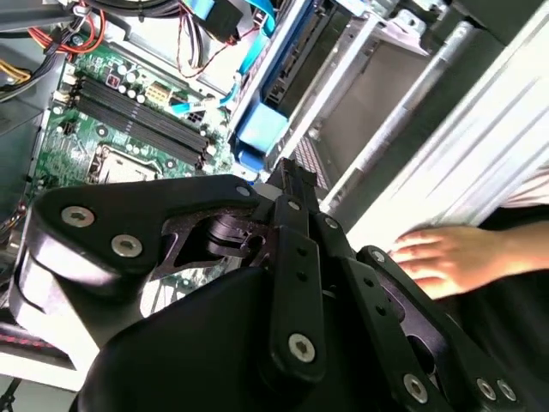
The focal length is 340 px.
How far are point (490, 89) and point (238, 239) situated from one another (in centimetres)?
37.7

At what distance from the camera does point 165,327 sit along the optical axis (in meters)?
0.063

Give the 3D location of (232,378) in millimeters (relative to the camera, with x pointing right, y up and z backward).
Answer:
(-7, -31, -60)

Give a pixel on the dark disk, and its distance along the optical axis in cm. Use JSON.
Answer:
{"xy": [294, 75], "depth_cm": 19.9}

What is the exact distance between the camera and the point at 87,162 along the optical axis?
0.366 metres

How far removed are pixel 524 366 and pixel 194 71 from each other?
70.0cm

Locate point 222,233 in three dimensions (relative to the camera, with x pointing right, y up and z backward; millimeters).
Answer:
(-16, -9, -109)

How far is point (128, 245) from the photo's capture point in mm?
70

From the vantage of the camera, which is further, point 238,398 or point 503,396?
point 503,396

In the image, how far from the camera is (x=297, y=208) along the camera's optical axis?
120mm

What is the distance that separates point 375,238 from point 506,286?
36.2 cm

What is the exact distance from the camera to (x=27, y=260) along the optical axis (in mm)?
69

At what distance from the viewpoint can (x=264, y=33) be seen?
0.809ft

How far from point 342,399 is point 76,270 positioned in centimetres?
5.8

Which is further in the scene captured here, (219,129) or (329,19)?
(219,129)

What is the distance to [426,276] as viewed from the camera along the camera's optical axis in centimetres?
43.3

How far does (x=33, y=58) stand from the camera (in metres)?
0.319

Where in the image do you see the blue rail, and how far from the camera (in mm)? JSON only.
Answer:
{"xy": [259, 129], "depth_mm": 211}

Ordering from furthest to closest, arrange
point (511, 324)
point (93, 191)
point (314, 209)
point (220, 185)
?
point (511, 324) > point (314, 209) > point (220, 185) > point (93, 191)
